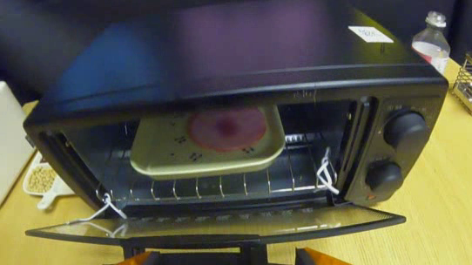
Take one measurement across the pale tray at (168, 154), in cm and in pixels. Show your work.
True size ~ 17.4 cm
Opposite edges: (130, 151), (284, 135)
Size in pixels = sqrt((284 - 130)**2 + (151 - 135)**2) = 155 px
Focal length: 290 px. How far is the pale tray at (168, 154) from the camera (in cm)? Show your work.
Distance = focal length * true size / size in pixels = 290 * 17.4 / 155 = 32.6 cm
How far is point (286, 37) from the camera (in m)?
0.22
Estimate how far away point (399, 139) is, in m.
0.19
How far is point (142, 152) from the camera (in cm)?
31.7
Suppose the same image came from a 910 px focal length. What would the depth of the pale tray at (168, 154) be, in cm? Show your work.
Distance = focal length * true size / size in pixels = 910 * 17.4 / 155 = 102.2 cm
